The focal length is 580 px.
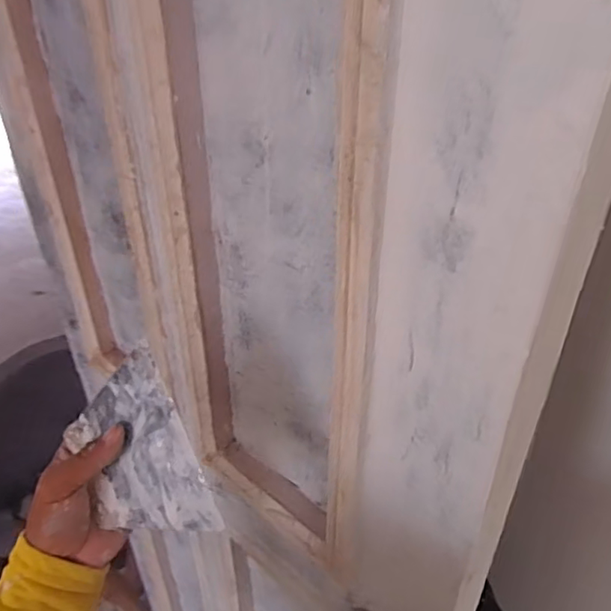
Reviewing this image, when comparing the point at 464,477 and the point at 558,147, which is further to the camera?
the point at 464,477

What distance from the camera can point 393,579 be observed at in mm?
489

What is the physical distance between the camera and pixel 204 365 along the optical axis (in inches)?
22.24

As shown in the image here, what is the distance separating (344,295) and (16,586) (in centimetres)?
31.5

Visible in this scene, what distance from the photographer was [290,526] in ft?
1.84

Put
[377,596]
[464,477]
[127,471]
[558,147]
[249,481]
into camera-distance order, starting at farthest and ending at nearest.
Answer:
[249,481] → [377,596] → [127,471] → [464,477] → [558,147]

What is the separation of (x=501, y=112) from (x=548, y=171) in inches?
1.31

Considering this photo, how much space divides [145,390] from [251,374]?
0.526 ft

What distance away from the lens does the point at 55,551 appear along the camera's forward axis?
393 millimetres

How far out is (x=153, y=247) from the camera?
0.55 metres

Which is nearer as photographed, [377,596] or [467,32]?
[467,32]

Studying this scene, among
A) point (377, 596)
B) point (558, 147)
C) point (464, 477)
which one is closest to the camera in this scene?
point (558, 147)

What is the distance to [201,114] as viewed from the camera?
455 millimetres

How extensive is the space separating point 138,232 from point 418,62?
1.091 ft

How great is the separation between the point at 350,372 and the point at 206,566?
578 mm

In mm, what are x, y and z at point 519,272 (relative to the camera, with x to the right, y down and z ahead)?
(102, -15, 289)

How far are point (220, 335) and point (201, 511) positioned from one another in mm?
210

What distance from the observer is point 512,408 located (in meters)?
0.32

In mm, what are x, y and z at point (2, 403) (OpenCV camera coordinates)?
(-782, 253, 1432)

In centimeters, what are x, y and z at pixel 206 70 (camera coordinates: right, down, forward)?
(-7.3, -16.9, 43.7)

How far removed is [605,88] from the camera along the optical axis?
9.39 inches

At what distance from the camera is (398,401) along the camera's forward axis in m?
0.39

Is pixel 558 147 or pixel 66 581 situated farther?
pixel 66 581
